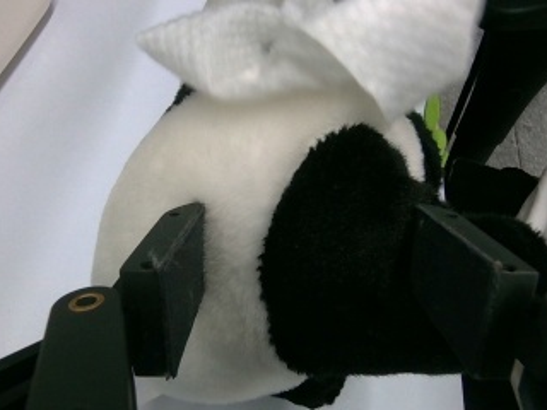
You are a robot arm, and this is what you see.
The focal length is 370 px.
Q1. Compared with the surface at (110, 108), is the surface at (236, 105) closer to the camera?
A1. yep

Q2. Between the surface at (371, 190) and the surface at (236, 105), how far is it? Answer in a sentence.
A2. As the crow flies, the surface at (236, 105) to the surface at (371, 190) is 5.5 cm.

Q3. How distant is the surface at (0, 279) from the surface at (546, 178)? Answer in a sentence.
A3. The straight-line distance between the surface at (546, 178) and the surface at (0, 279) is 43.8 cm.

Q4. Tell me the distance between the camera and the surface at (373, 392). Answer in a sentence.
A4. Relative to the camera, the surface at (373, 392) sits at a depth of 20.5 cm.

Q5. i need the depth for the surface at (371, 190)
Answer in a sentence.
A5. Looking through the camera, the surface at (371, 190) is about 11.6 cm away.

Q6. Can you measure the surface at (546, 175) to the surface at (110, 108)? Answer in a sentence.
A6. From the surface at (546, 175) to the surface at (110, 108) it is 38.3 cm.

